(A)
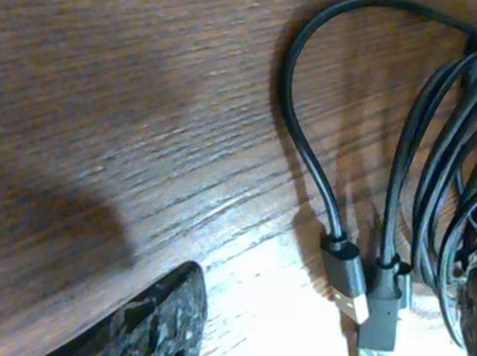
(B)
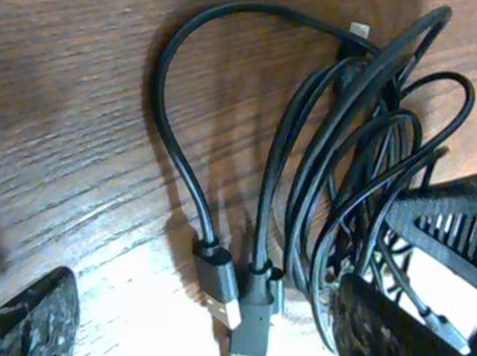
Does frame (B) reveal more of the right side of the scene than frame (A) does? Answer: yes
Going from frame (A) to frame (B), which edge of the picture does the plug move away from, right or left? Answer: right
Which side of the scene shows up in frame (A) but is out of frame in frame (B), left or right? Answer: left
